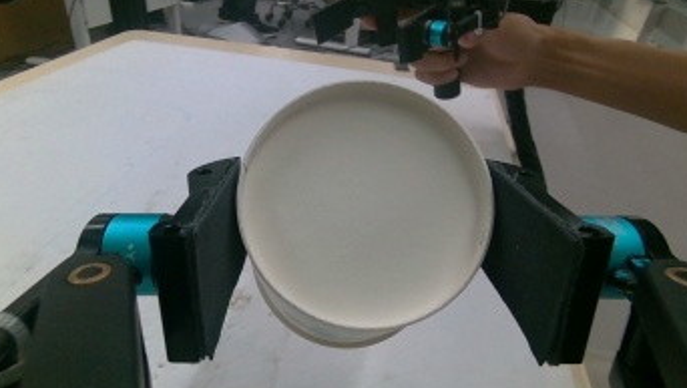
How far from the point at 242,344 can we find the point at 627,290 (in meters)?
0.177

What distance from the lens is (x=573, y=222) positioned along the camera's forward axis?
0.258 feet

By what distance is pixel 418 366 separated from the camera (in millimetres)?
216

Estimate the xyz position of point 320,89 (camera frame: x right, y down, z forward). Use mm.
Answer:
(-5, -24, 99)

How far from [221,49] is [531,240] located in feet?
2.019

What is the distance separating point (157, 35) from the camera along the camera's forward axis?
659mm

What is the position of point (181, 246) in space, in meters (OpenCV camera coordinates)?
(-0.027, 0.009, 0.072)

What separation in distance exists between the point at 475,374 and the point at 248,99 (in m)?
0.360

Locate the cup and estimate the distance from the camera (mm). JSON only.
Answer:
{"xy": [362, 196], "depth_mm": 98}

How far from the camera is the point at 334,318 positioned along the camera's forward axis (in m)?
0.088

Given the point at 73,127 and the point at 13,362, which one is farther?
the point at 73,127

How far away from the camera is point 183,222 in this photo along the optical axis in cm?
7.5

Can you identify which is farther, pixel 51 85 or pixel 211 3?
pixel 211 3

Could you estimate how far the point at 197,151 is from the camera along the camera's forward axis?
0.364 meters

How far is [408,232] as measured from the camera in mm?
96

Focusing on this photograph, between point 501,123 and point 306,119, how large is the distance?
438 millimetres

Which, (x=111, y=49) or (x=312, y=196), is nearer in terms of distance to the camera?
(x=312, y=196)

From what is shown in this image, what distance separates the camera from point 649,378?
7.0 centimetres
